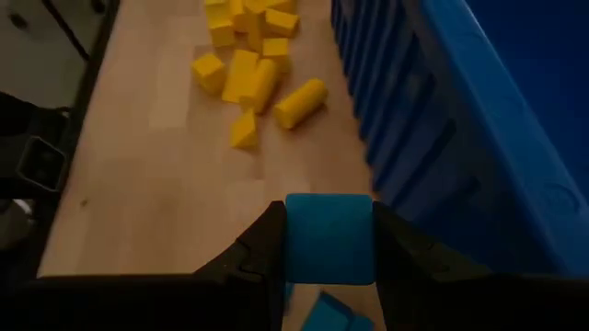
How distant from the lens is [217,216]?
285 mm

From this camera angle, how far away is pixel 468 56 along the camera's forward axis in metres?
0.11

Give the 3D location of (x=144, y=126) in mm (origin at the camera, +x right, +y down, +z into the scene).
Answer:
(-171, -46, 336)

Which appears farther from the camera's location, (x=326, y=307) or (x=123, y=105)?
(x=123, y=105)

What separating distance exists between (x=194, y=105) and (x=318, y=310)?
258mm

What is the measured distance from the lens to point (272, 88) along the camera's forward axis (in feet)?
1.15

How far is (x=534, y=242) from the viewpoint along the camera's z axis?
0.269ft

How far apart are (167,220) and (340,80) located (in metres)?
0.25

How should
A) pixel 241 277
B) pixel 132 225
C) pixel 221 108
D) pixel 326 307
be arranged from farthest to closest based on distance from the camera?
1. pixel 221 108
2. pixel 132 225
3. pixel 326 307
4. pixel 241 277

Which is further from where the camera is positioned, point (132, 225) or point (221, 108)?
point (221, 108)

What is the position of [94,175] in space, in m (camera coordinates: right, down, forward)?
(-0.209, 0.009, 0.307)

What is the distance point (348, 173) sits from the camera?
30.8 centimetres

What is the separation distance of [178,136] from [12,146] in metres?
0.14

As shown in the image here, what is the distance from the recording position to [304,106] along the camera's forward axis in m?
0.33

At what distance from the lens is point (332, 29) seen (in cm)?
41.3

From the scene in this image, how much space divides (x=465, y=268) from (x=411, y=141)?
5.20 inches

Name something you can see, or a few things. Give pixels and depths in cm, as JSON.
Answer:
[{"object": "blue block", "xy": [329, 237], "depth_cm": 9.3}]

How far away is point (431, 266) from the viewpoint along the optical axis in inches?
2.52
